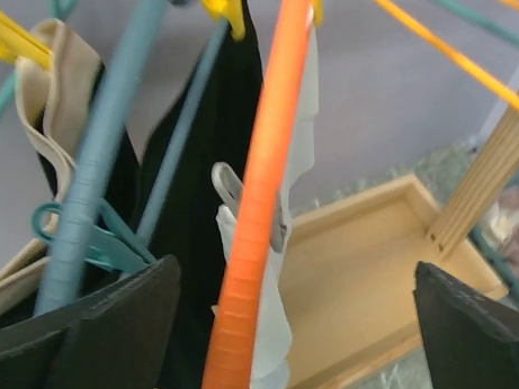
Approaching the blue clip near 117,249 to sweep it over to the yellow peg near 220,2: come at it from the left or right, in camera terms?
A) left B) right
A) left
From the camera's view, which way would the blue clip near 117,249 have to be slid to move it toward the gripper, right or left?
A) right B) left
A) right
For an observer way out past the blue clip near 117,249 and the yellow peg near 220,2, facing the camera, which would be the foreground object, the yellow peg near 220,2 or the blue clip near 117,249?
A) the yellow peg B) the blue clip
A) the yellow peg
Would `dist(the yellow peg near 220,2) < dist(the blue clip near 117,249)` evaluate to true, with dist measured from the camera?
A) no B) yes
A) no
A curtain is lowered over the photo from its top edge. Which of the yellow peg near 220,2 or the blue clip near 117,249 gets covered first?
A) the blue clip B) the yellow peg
B) the yellow peg
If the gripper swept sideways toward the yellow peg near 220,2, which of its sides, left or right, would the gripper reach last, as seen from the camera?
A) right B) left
B) left
